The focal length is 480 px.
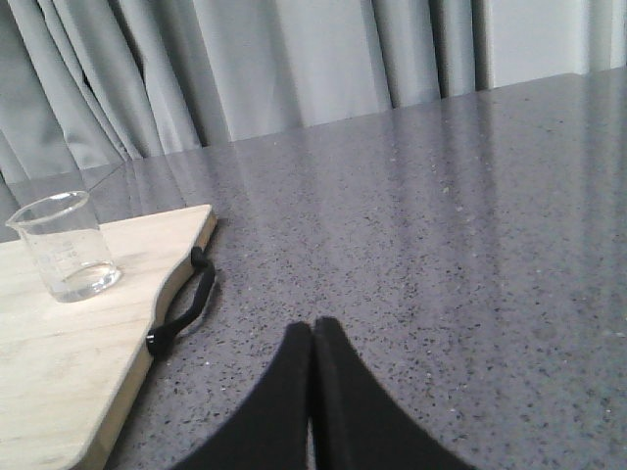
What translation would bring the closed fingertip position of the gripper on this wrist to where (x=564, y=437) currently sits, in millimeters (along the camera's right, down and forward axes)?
(91, 47, 61)

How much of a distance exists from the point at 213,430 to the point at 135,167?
56.5 cm

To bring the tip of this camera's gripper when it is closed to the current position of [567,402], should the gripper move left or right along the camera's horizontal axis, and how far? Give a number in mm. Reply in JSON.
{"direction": "right", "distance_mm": 98}

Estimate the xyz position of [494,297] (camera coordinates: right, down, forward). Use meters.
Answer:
(0.096, 0.039, 0.261)

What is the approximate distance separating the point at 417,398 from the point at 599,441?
2.67 inches

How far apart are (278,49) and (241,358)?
548 millimetres

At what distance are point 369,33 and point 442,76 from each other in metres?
0.128

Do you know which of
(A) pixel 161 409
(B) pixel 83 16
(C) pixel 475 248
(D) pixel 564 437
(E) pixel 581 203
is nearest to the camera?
(D) pixel 564 437

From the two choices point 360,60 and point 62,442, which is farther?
point 360,60

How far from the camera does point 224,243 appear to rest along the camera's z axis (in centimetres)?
39.8

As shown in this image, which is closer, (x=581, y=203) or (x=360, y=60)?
(x=581, y=203)

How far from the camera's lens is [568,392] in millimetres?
196

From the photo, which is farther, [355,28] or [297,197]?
[355,28]

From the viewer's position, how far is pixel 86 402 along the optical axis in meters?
0.220

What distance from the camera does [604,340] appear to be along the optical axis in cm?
21.7

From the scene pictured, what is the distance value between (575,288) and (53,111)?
0.754 metres

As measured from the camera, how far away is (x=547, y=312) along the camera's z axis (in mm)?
242

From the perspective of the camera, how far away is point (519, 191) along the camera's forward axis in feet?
1.226

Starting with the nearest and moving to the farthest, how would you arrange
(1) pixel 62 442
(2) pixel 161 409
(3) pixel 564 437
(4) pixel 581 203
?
(3) pixel 564 437 → (1) pixel 62 442 → (2) pixel 161 409 → (4) pixel 581 203

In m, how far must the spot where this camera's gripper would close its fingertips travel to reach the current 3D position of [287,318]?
0.168

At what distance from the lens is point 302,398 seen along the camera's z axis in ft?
0.266

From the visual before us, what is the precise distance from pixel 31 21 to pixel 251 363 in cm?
65.1

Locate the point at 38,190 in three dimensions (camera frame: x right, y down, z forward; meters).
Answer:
(-0.401, -0.049, 0.697)

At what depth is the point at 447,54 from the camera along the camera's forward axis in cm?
69.2

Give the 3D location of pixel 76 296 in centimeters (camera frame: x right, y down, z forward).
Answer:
(-15.7, 4.7, 31.5)

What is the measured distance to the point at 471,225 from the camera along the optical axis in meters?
0.340

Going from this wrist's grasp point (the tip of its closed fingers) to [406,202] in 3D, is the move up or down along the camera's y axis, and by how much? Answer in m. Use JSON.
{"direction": "up", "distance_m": 0.051}
